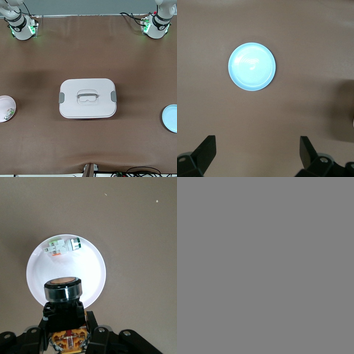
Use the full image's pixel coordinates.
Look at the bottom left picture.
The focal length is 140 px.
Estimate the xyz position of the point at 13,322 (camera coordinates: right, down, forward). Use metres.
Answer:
(-0.186, 0.142, 0.339)

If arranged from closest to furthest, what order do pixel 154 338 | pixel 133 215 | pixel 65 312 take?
pixel 65 312 → pixel 133 215 → pixel 154 338

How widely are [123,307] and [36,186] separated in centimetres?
36.3

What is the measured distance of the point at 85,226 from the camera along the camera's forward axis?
0.34 meters

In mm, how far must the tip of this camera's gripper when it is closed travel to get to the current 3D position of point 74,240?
189

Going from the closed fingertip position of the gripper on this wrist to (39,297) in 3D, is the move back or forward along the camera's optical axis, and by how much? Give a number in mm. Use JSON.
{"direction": "forward", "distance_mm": 169}

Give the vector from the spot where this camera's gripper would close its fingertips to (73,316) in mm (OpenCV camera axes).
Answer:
(9, -15, -35)

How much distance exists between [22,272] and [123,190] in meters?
0.31

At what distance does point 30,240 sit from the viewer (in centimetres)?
32.9

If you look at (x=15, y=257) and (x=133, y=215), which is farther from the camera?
(x=133, y=215)

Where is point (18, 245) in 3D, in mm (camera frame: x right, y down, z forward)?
(-166, -47, 327)

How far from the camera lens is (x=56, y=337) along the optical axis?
0.13 m

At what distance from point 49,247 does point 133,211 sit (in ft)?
0.73

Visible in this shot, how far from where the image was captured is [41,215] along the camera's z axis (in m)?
0.33

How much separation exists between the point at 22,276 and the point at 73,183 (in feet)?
0.82

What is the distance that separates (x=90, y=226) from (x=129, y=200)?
11.3cm

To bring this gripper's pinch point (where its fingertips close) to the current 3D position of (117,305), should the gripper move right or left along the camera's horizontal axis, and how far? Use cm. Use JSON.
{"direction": "right", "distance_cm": 9.5}

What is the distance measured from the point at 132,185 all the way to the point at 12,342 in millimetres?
388

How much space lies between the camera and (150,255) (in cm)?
36.9

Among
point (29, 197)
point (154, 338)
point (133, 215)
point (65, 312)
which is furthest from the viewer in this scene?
point (154, 338)

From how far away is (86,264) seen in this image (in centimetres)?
34.8

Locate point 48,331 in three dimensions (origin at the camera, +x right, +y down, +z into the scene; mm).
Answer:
(-38, 62, 131)

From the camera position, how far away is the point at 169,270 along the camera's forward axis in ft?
1.24

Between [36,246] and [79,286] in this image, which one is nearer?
[79,286]

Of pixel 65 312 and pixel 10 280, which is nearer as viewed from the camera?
pixel 65 312

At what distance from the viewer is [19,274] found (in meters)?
0.33

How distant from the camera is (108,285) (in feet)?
1.19
